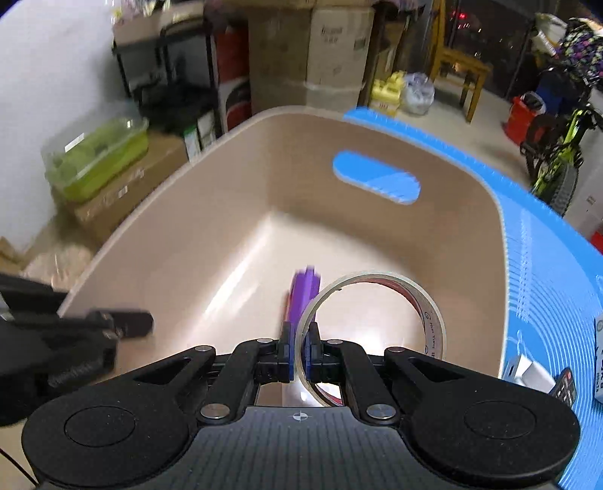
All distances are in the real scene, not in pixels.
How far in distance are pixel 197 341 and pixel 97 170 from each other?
0.67 metres

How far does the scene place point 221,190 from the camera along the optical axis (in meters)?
0.20

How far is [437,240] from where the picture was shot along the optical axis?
0.23 m

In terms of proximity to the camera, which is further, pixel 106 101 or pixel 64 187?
pixel 106 101

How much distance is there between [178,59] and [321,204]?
95.1 centimetres

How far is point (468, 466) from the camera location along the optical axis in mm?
34

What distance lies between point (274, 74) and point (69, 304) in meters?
0.89

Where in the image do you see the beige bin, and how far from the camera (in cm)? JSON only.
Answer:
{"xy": [501, 264], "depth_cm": 13.8}

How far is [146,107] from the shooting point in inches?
29.32

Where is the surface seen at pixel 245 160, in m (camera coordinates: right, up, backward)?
(-0.043, 0.085, -0.213)

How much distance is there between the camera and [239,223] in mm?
249

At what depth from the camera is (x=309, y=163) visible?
245 millimetres

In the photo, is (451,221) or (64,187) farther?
(64,187)

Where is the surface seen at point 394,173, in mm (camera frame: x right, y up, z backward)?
(130, 126, -353)

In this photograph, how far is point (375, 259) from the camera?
0.27 metres

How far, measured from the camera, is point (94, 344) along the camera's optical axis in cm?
9.5

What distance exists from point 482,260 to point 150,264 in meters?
0.22

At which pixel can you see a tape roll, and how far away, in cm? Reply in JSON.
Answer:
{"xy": [371, 328], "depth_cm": 23.5}

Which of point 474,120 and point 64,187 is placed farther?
point 474,120
